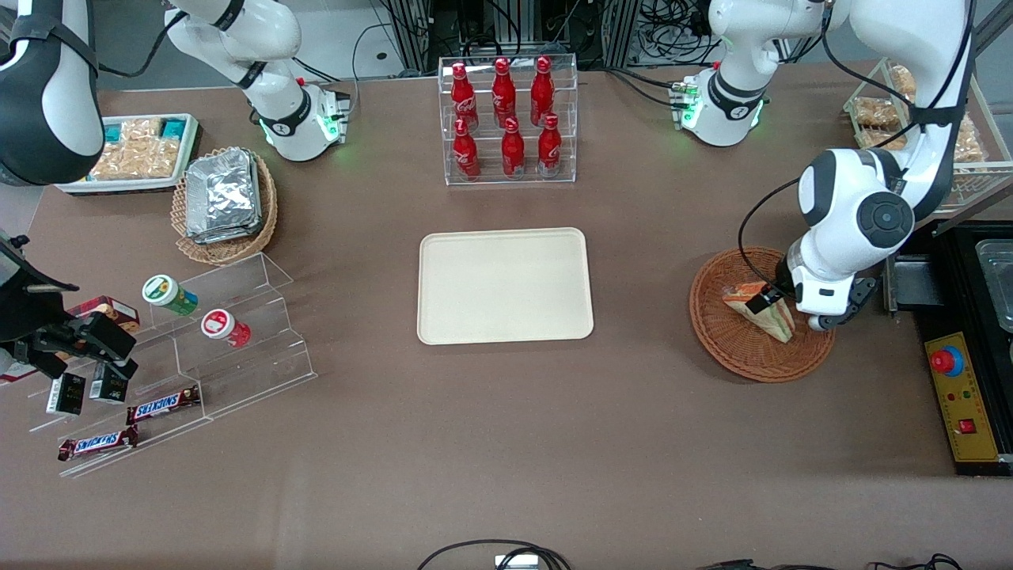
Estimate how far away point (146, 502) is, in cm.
100.7
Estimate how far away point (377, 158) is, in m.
1.295
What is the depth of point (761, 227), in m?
1.170
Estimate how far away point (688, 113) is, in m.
1.269
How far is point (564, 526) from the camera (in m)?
0.962
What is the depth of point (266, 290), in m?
1.175
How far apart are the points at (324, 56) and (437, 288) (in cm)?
171.7
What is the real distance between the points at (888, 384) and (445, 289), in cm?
91.7
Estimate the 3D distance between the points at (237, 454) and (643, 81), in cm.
126.5
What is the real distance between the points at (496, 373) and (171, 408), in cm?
65.4
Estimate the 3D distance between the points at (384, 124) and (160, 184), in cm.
54.6
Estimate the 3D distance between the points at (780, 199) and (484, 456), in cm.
87.6
